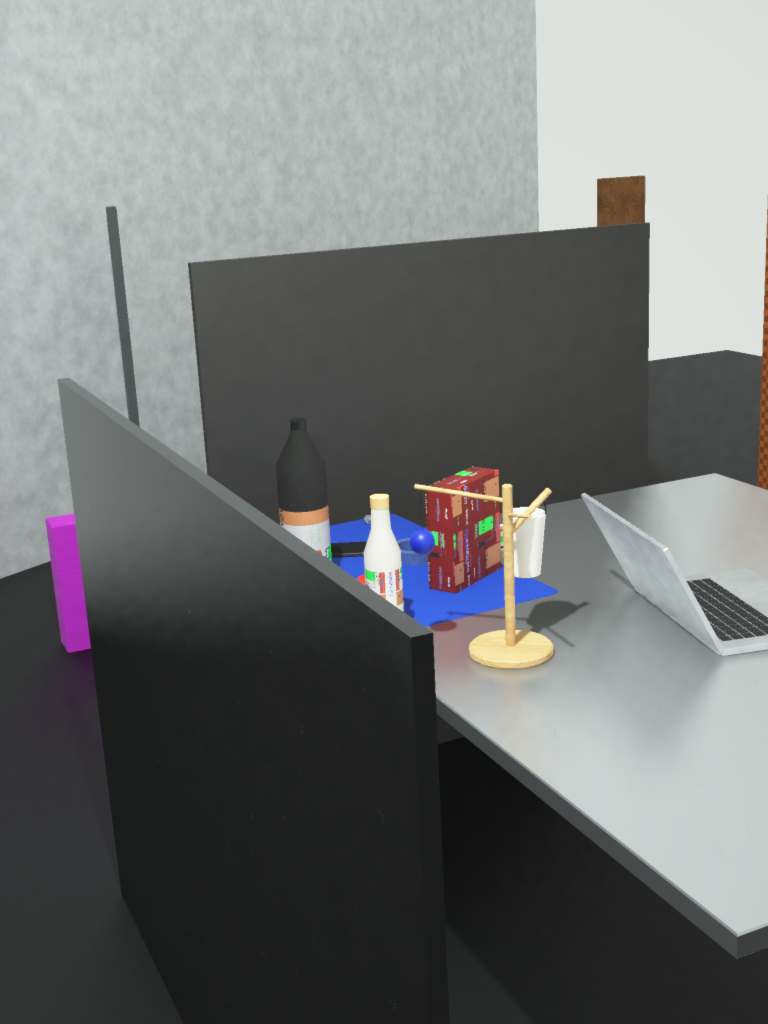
In this image, the depth of the spot at pixel (x=332, y=778) is roughly 1.23 m.
The z-distance from the camera to the spot at pixel (x=63, y=571) is 3.71 m.
The spot at pixel (x=85, y=231) sits deeper in the scene than the cup seen at (x=529, y=544), by 2.62 m.
Of the spot at pixel (x=624, y=250) and the ball seen at (x=422, y=542), the more distant from the viewpoint is the spot at pixel (x=624, y=250).
The bottle seen at (x=303, y=489) lies at roughly 2.21 m from the camera.
Between the spot at pixel (x=753, y=644) and the spot at pixel (x=473, y=554), the one lying at greater depth is the spot at pixel (x=473, y=554).
